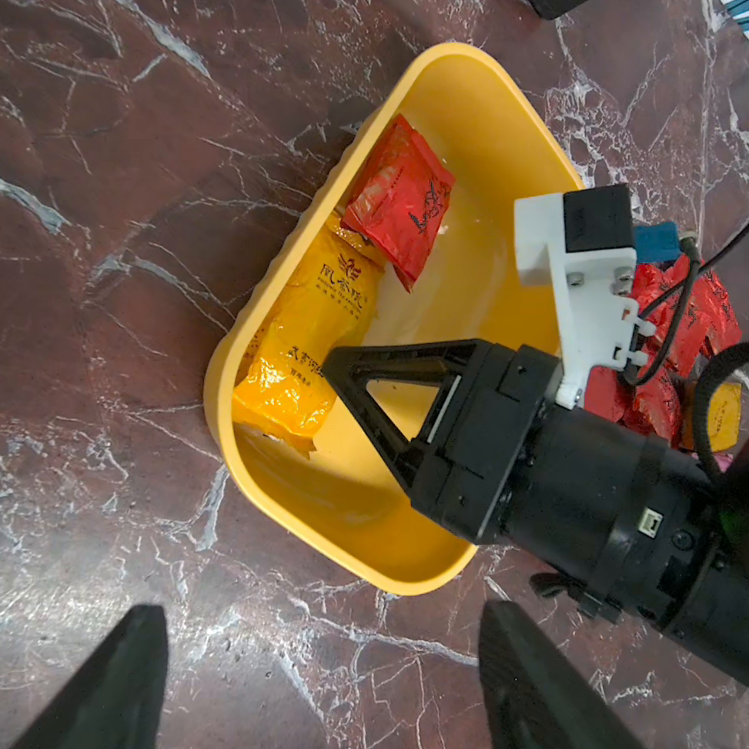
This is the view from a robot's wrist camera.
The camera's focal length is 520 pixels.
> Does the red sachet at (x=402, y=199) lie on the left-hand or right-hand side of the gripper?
Right.
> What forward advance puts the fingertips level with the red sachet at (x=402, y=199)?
Approx. 8.7 inches.
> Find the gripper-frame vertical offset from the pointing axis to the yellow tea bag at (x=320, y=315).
Down 0.8 inches.
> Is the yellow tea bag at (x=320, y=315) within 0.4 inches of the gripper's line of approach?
No.
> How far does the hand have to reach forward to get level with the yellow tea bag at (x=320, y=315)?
Approx. 6.7 inches.
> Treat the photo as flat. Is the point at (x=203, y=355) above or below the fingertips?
Above.
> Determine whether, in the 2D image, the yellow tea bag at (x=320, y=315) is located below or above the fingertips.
Above.
